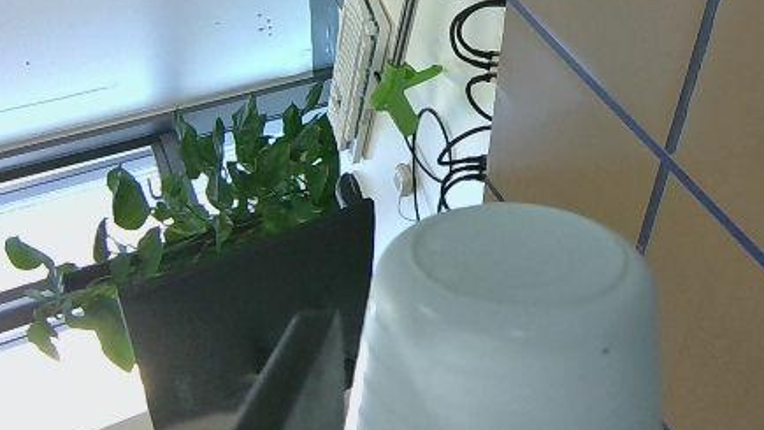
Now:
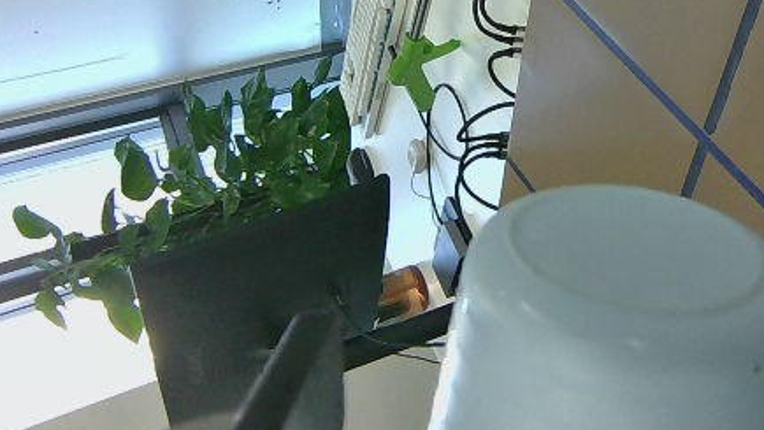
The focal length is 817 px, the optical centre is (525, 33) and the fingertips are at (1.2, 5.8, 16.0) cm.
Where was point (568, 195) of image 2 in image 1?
[472, 212]
